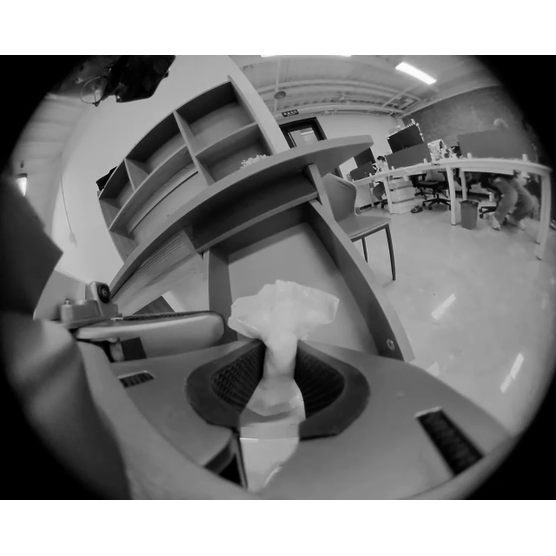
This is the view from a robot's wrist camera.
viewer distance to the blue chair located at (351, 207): 92cm
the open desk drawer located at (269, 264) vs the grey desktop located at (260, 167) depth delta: 10cm
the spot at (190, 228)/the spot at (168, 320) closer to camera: the spot at (168, 320)
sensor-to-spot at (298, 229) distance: 24cm
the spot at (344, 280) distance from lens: 17cm
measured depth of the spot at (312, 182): 17cm
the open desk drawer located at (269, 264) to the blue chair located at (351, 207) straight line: 107cm
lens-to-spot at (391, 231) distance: 134cm
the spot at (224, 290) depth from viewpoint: 20cm
